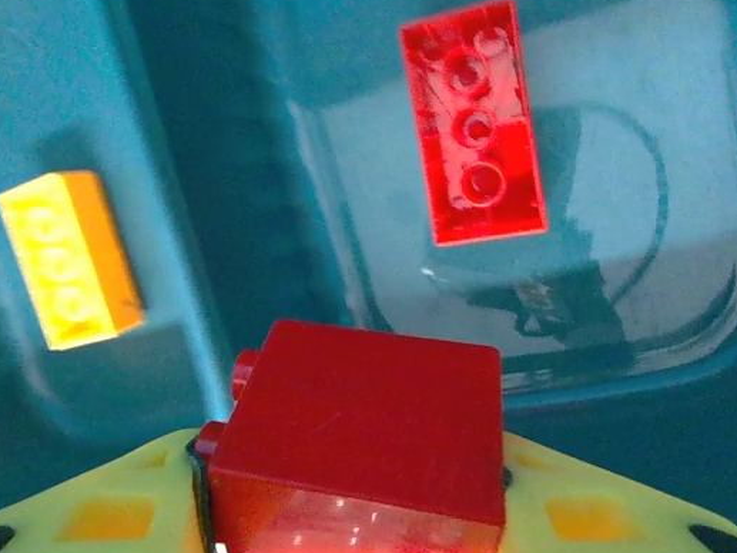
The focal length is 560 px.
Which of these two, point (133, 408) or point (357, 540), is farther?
point (133, 408)

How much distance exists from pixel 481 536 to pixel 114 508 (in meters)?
0.046

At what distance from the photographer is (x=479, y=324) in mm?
191

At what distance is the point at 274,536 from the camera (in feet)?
0.258

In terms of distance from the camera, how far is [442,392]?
85 millimetres

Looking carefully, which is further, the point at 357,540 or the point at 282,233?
the point at 282,233

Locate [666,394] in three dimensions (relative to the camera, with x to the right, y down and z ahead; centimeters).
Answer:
(9.0, 3.5, 17.3)

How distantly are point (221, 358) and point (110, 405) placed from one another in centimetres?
12.7

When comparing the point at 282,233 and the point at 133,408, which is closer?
the point at 282,233

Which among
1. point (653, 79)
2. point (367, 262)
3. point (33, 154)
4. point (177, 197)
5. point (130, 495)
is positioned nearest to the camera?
point (130, 495)

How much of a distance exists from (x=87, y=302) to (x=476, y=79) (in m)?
0.160

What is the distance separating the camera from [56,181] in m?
0.198

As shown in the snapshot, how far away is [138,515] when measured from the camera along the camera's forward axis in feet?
0.220

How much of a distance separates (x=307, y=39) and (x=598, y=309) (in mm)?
129

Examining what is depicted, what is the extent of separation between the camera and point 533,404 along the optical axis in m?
0.188

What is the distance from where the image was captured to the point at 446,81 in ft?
0.511

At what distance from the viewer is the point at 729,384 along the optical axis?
165 mm

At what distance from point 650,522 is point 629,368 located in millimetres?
125

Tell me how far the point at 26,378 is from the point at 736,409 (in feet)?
0.894

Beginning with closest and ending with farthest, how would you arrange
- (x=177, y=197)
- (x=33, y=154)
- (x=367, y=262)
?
(x=177, y=197)
(x=367, y=262)
(x=33, y=154)

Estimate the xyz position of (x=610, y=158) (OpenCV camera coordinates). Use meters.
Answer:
(0.072, -0.035, 0.169)

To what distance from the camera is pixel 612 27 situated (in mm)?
160

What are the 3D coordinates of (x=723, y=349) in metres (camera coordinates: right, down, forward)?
(0.105, 0.022, 0.170)
